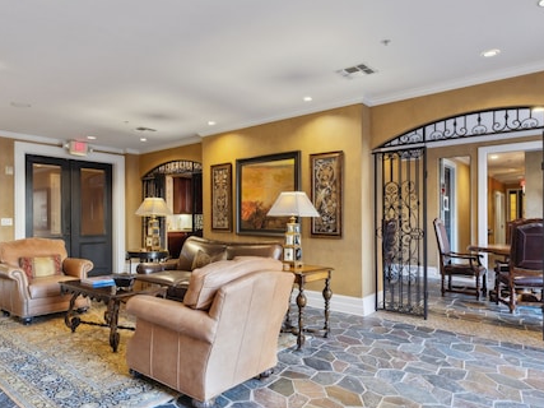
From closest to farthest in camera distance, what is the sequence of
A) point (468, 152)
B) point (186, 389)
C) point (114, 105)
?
point (186, 389) → point (114, 105) → point (468, 152)

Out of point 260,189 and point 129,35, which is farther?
point 260,189

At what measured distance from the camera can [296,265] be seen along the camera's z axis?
3.93 meters

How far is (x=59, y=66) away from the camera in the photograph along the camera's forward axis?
12.1 feet

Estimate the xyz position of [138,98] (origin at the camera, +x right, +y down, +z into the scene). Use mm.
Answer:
(-1759, -1367, 4793)

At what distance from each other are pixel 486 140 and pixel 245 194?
4802 mm

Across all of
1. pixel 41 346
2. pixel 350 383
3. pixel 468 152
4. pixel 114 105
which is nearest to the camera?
pixel 350 383

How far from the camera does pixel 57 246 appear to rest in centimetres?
513

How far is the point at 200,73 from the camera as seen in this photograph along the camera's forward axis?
403cm

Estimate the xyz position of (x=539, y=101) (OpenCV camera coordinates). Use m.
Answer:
(2.69, -1.03, 4.07)

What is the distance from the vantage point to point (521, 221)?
17.1 ft

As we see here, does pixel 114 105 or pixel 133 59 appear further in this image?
pixel 114 105

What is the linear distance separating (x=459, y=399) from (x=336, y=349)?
113 cm

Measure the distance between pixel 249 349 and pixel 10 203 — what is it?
5.98m

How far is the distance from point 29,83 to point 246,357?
3.88 metres

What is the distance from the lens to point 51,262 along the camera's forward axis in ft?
15.8

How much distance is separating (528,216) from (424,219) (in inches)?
188

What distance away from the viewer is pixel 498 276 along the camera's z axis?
561 centimetres

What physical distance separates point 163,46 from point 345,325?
3546 mm

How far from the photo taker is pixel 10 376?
2.74m

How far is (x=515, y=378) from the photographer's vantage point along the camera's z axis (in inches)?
122

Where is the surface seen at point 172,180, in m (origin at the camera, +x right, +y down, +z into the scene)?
(-2.41, -0.56, 8.82)

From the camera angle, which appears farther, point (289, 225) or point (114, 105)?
point (114, 105)
